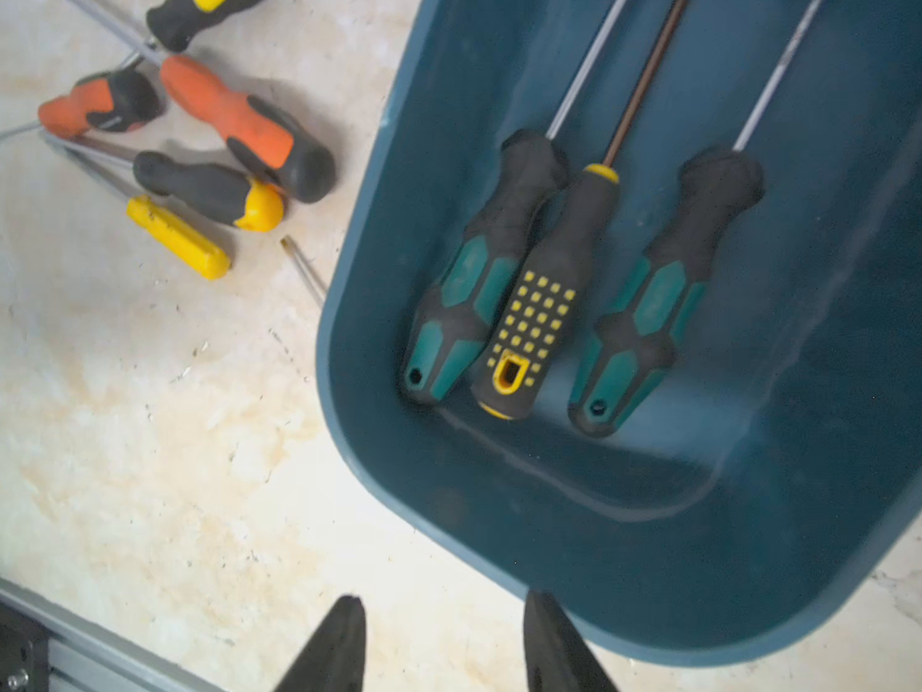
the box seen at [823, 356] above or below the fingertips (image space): Above.
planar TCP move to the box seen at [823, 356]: 12.5 centimetres right, 2.8 centimetres up.
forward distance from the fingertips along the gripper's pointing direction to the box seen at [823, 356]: 6.4 centimetres.
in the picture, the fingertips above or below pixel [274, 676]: Above.
